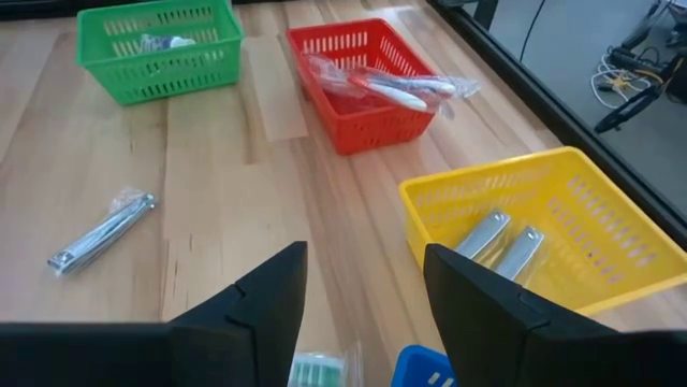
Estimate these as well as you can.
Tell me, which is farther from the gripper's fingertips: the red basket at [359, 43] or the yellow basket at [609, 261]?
red basket
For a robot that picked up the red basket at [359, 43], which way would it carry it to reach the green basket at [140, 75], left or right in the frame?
left
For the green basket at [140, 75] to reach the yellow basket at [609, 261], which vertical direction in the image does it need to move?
down
